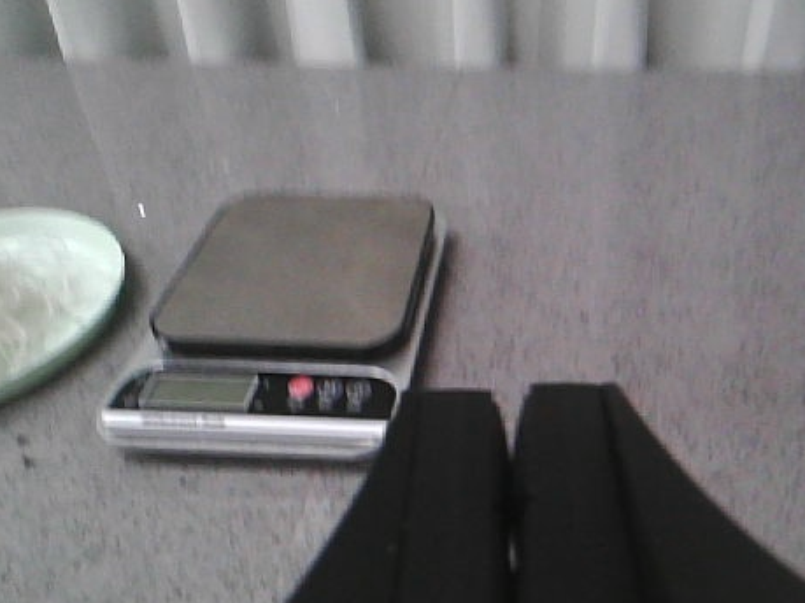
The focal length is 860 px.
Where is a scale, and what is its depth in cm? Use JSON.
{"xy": [279, 353], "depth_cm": 44.5}
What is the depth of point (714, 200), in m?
0.600
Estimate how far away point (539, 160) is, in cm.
65.2
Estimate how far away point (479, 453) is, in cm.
9.4
